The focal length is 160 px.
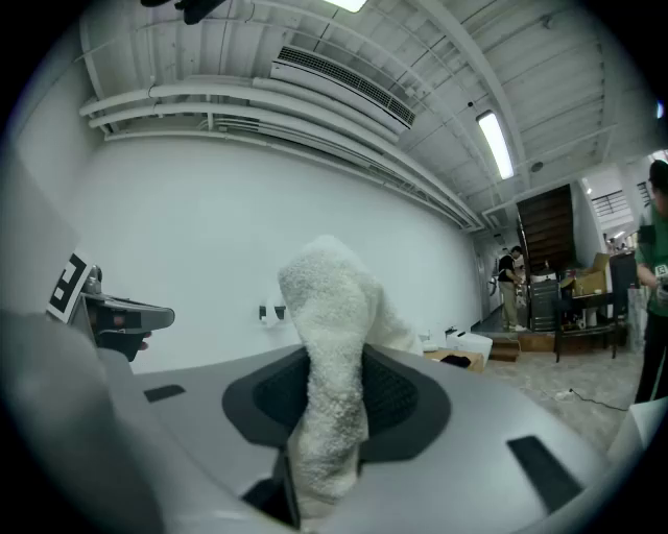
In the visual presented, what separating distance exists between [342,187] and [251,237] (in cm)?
103.7

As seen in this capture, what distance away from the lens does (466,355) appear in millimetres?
926

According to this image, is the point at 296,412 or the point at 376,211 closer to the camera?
the point at 296,412

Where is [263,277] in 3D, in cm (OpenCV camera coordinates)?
(-50.7, 7.1, 103.3)

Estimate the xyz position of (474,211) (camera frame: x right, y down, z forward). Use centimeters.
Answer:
(286.7, -118.3, 256.0)

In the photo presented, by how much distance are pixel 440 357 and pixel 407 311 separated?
692 mm

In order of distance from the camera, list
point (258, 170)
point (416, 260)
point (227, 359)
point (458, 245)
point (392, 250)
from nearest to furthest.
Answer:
point (227, 359), point (258, 170), point (392, 250), point (416, 260), point (458, 245)

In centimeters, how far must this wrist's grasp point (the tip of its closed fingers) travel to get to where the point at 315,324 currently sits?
1.9

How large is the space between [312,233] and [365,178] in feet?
3.465

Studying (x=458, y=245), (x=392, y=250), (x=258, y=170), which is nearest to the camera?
(x=258, y=170)

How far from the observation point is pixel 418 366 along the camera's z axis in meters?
0.067

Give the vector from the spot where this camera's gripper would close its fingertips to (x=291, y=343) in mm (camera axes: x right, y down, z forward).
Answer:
(-316, 493, 940)

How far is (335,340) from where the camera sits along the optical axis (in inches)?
3.72

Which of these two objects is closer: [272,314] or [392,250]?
[272,314]

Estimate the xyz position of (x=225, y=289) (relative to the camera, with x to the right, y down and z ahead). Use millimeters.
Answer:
(-723, 141, 901)

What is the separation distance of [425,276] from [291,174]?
1.989m

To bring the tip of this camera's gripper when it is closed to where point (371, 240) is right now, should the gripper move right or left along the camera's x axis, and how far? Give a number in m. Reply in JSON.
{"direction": "right", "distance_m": 0.358}

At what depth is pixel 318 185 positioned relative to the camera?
4.547 ft

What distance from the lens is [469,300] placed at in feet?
8.892

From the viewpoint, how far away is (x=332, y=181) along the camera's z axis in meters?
1.473

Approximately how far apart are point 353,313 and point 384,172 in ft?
7.102

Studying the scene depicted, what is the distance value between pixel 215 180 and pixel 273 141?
0.662m

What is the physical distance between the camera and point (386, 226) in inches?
68.12

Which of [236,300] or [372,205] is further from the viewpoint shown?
[372,205]

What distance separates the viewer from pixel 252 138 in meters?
1.033

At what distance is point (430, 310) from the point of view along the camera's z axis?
6.253ft

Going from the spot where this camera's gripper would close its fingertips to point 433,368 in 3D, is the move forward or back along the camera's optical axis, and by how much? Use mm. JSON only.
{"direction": "back", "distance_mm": 43}
